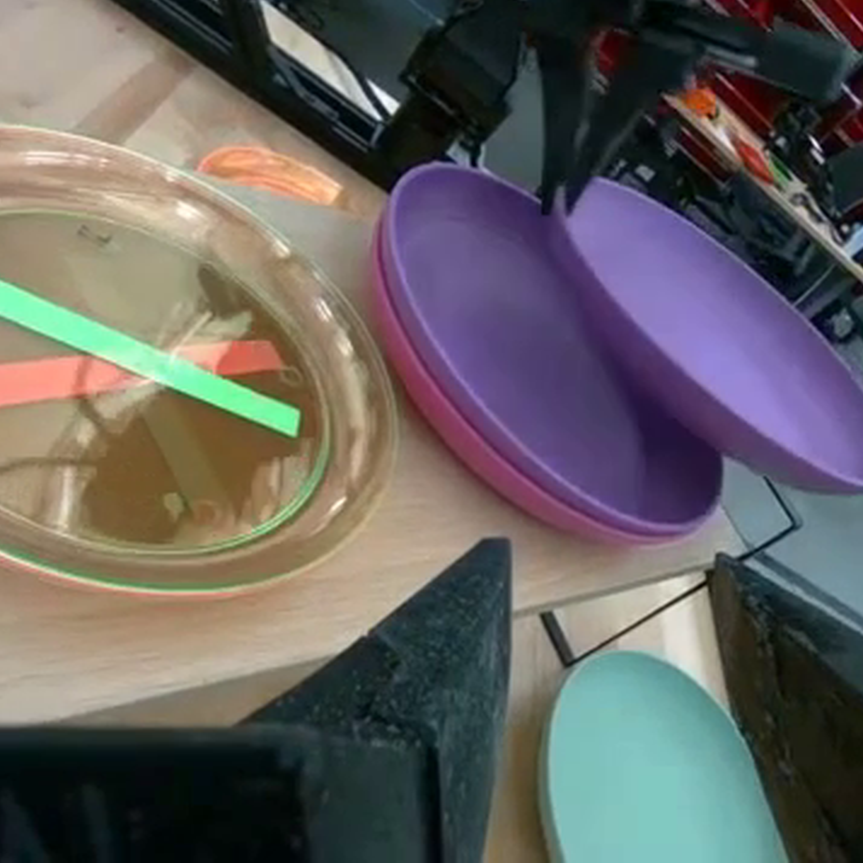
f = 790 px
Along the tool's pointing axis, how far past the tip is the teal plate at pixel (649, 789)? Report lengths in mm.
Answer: 253
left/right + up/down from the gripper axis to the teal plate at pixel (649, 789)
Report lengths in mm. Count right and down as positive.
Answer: [60, 295]
